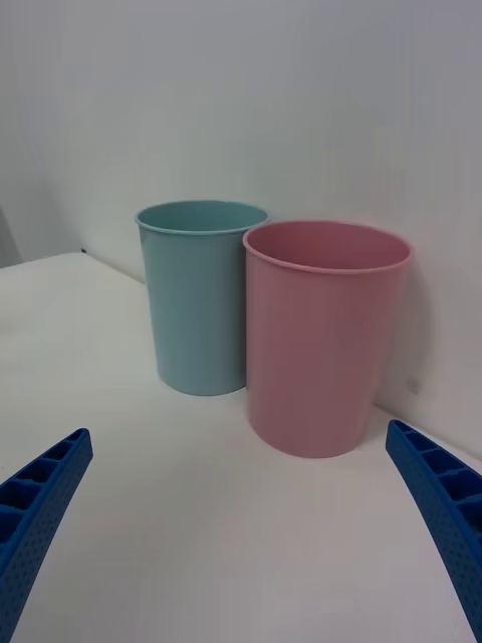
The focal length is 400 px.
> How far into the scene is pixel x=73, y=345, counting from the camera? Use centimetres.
That's 64.5 centimetres.
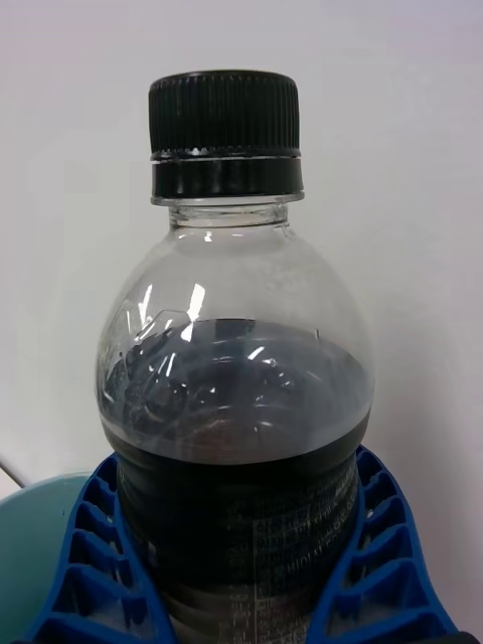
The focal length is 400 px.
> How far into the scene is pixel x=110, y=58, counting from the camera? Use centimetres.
That's 22.9 centimetres.
